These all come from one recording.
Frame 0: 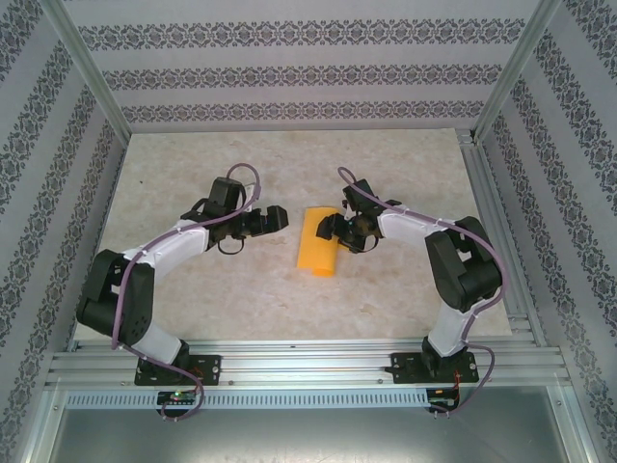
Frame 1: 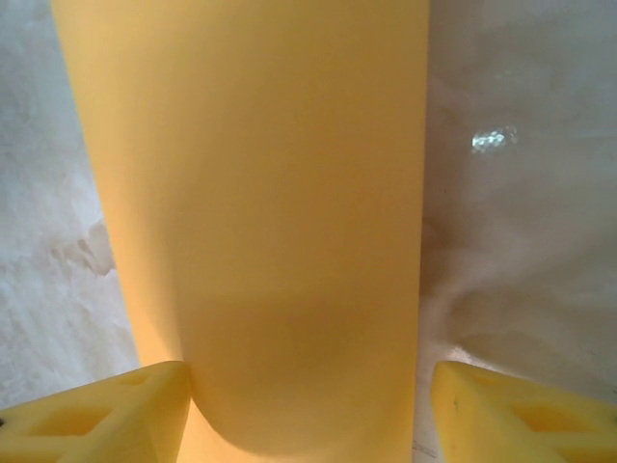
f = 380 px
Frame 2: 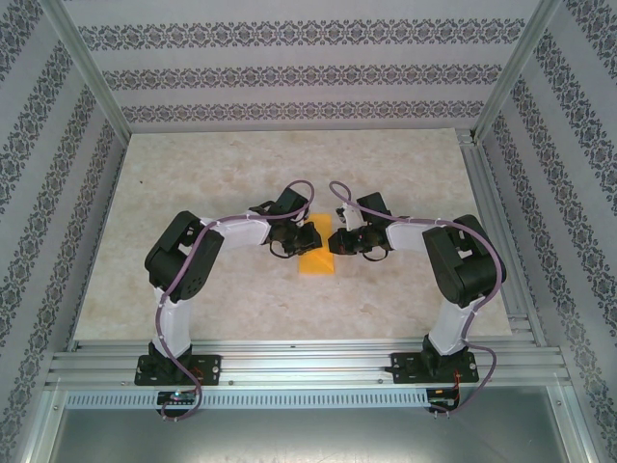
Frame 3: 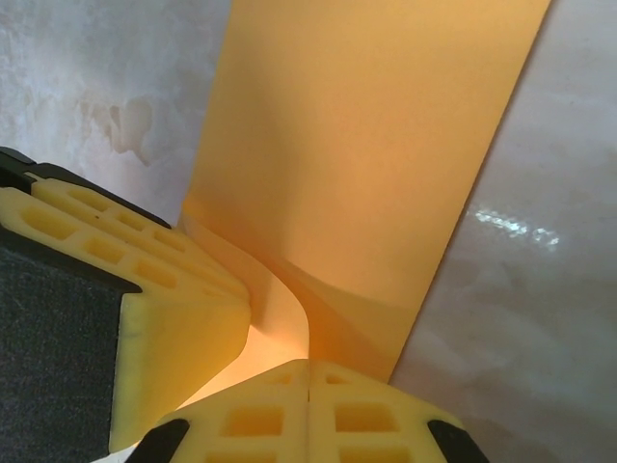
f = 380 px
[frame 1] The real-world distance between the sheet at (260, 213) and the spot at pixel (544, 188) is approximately 6 cm.
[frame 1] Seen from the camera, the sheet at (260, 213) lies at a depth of 8 cm.
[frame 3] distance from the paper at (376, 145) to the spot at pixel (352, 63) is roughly 2 cm
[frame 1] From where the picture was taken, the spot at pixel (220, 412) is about 10 cm away.
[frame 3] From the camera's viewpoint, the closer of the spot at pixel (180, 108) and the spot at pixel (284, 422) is the spot at pixel (284, 422).
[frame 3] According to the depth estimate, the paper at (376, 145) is 9 cm from the camera.
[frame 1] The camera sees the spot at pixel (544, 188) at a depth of 8 cm.
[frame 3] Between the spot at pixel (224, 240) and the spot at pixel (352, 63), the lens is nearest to the spot at pixel (352, 63).
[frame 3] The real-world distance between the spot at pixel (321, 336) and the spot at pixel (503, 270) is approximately 5 cm.
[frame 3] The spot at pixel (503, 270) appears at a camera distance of 7 cm.
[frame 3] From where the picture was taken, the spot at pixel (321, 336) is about 10 cm away.
